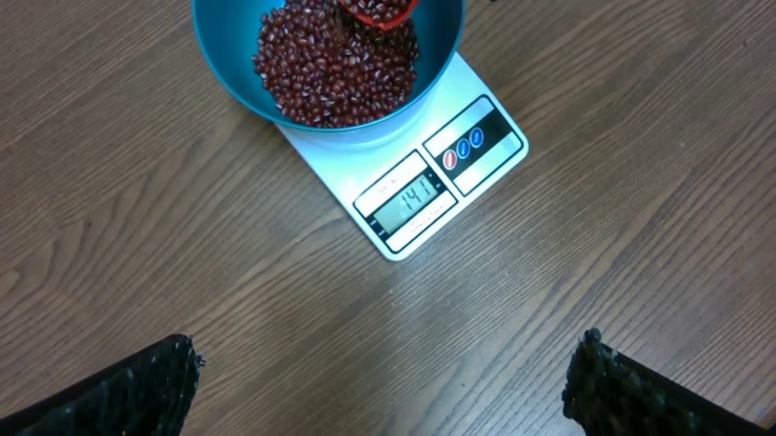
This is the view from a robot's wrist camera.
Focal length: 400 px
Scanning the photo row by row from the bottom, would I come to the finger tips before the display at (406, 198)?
Yes.

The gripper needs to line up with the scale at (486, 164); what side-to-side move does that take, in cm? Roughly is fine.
8 centimeters to the right or so.

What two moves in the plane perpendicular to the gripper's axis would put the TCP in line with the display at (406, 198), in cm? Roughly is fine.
Shift 1 centimeter to the right and 5 centimeters down.

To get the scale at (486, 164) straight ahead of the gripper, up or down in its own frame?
In the gripper's own frame, pointing straight at the scale at (486, 164) requires the gripper to move down.

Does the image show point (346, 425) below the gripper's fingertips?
Yes.

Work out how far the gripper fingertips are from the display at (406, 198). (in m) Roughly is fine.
It's 0.23 meters.

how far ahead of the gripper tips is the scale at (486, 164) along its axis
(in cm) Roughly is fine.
Roughly 24 centimeters.

